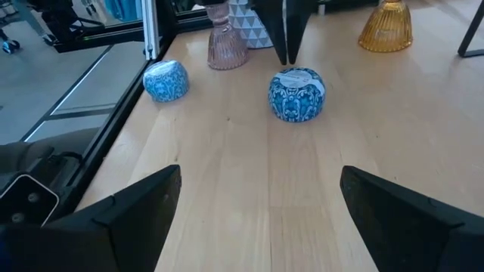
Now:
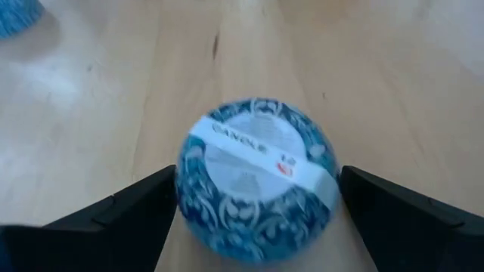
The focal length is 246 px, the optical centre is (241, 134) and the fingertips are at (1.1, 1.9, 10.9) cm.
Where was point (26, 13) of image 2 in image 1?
[185, 87]
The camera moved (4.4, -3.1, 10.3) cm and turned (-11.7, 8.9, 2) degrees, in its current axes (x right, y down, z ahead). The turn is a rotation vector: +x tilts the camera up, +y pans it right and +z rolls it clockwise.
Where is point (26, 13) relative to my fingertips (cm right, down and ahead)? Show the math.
Same point in image 1: (185, 87)
Lens distortion: small
Without the rotation = (185, 87) rotated by (11.7, -8.9, -2) degrees = (135, 31)
Disparity in x = 135 - 26 = 109 px
Pixels from centre = 135 - 241 = -106 px
Depth = (focal length × move right - pixels from centre × move ahead) / disparity = (246 × 4.4 - (-106) × 10.3) / 109 = (1082.4 - (-1091.8)) / 109 = 2174.2 / 109 = 19.9 cm
Right of the camera ≈ -17.5 cm
Down from the camera ≈ -9.9 cm
From the fingertips = (right, down, depth) - fingertips = (-17.5, -9.9, 19.9) - (1.1, 1.9, 10.9) = (-18.6, -11.8, 9.0) cm
Between the fingers? no
